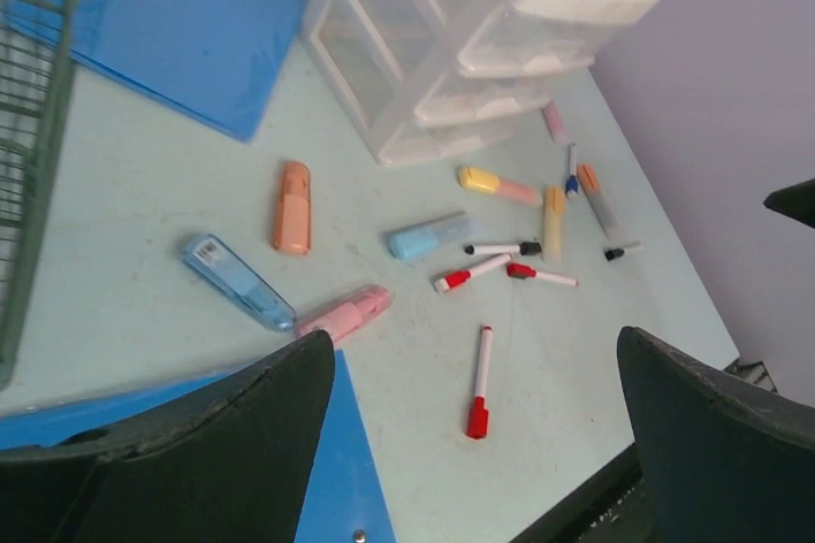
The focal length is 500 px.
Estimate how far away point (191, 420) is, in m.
0.080
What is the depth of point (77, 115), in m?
0.324
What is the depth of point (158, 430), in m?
0.074
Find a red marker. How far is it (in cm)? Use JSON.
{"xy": [459, 276], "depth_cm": 46.1}
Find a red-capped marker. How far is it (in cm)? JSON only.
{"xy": [477, 430], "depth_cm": 40.4}
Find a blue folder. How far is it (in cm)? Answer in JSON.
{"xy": [189, 51], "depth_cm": 38.9}
